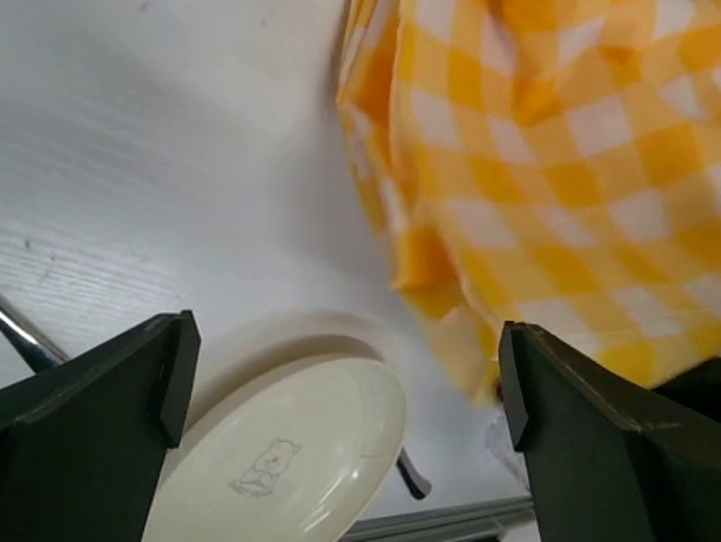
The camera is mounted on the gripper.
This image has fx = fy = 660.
Q1. I need to know: is pixel (313, 276) over 65 cm from the camera? Yes or no?
A1. No

Q2. what is distance of pixel (633, 325) to the camera
I need it in cm. Digits only.
A2. 27

Q3. How far from the camera would you say pixel (716, 451) is in cm? Digits only.
A3. 8

